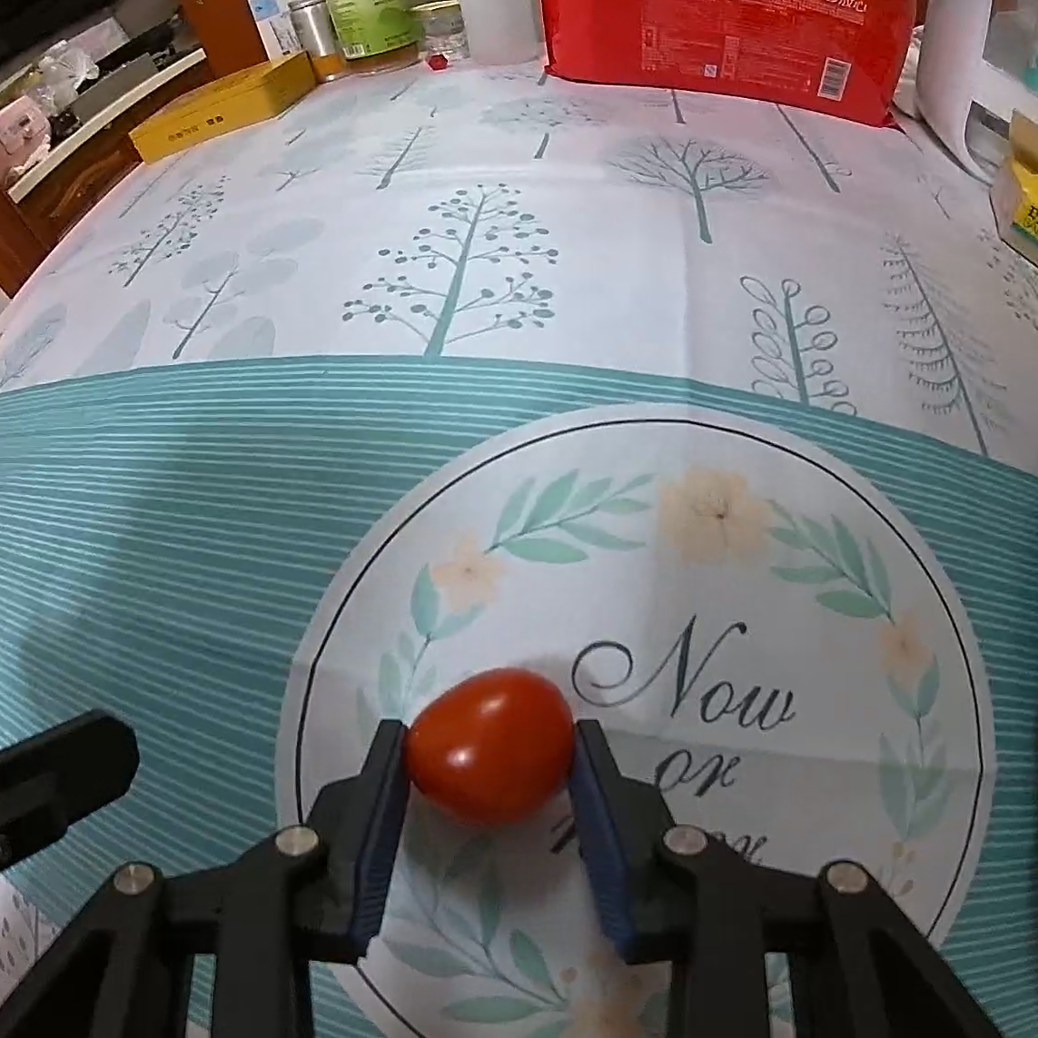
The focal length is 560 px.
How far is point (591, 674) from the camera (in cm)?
13.1
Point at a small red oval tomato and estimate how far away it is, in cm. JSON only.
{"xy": [488, 750], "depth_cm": 10.4}
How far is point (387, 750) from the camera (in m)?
0.105
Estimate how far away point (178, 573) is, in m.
0.160
